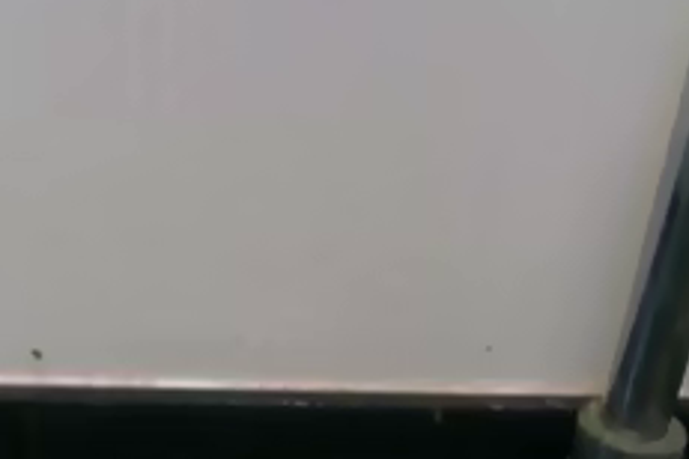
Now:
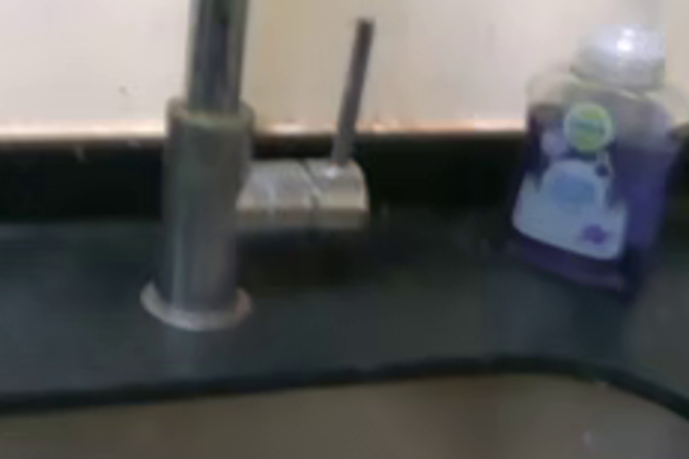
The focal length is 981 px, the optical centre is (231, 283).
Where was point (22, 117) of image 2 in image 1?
[375, 372]
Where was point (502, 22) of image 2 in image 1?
out of view
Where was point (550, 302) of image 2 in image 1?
out of view
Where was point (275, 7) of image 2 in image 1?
hidden
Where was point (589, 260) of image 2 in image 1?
out of view
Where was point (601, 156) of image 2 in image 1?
out of view
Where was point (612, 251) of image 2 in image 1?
out of view
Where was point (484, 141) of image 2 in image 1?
out of view
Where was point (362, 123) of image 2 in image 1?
out of view
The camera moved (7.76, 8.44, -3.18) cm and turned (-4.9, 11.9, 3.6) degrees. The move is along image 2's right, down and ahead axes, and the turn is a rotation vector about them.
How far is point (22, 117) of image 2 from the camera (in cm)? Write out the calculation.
In image 1: (375, 372)
Lens distortion: small
With the camera's turn undone = (375, 372) rotated by (4.9, -11.9, -3.6) degrees = (173, 284)
Parallax in y = 284 - 117 = 167 px
Pixels from centre = 284 - 283 = 1 px
Depth = (focal length * move down - pixels from centre * move ahead) / parallax = (981 * 8.44 - 1 * (-3.18)) / 167 = (8279.64 - (-3.18)) / 167 = 8282.82 / 167 = 49.6 cm
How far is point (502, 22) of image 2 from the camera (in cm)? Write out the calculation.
In image 1: out of view, so can't triangulate
Depth: about 52.9 cm
